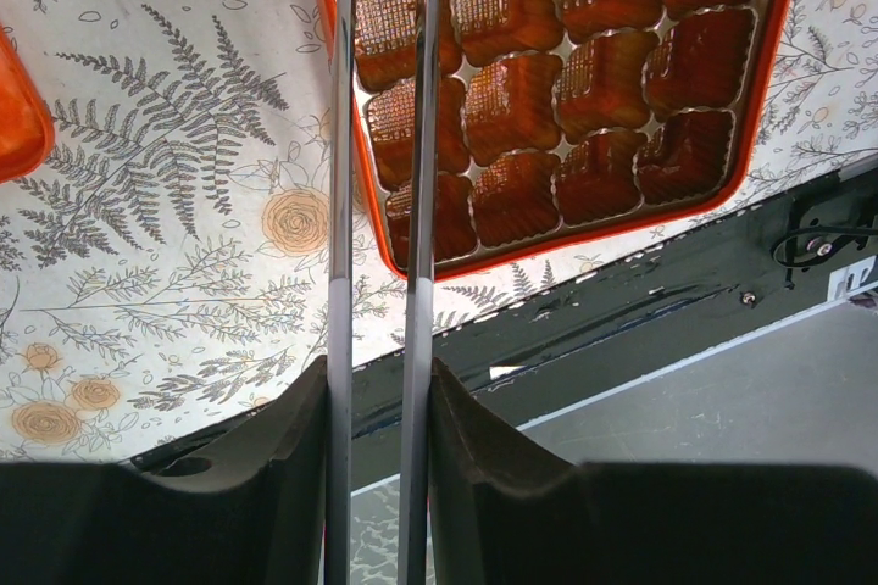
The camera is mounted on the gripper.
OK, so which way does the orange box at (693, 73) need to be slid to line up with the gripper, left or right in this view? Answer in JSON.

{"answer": "left"}

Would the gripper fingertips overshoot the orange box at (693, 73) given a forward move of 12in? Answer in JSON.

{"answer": true}

